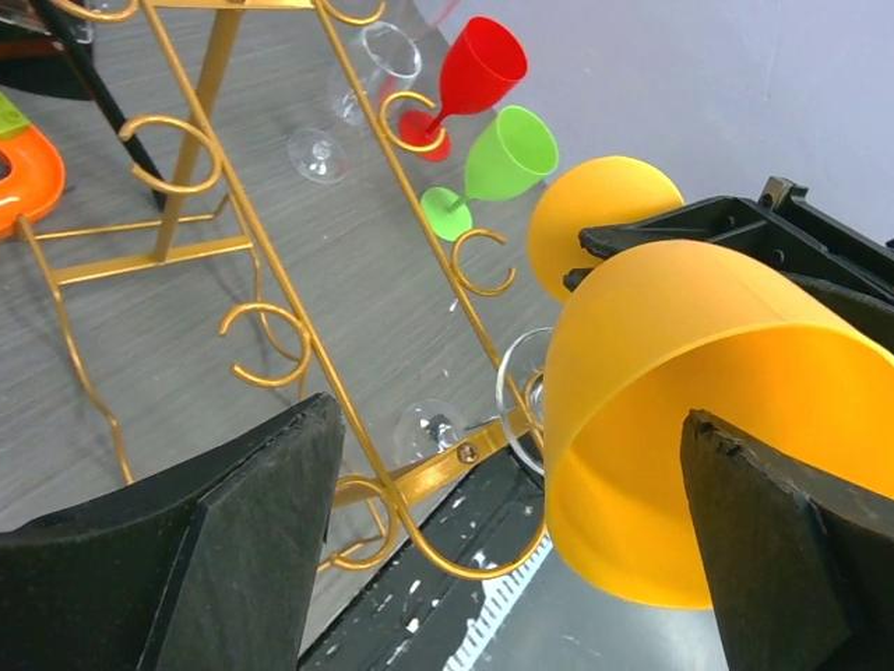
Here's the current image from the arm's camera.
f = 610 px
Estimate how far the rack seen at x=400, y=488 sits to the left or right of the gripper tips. Around 0.046 meters left.
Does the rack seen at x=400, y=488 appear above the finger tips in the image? No.
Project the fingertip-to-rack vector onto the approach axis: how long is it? Approximately 0.025 meters.
